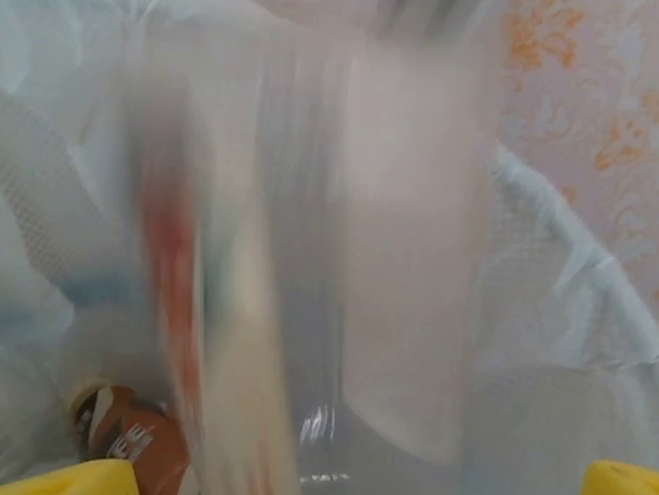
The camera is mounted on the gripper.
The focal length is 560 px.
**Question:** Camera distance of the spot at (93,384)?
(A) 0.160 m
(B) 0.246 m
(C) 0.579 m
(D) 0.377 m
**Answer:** B

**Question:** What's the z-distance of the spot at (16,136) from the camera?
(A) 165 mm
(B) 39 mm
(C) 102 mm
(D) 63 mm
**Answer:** A

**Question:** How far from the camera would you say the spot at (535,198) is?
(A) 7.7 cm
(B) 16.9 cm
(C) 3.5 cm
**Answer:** B

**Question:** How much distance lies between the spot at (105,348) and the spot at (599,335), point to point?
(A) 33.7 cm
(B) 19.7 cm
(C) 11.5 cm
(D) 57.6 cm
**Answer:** B

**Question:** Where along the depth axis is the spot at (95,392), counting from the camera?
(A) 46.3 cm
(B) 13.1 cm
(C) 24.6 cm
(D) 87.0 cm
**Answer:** C

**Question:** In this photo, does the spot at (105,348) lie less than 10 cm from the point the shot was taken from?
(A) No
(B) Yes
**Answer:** A

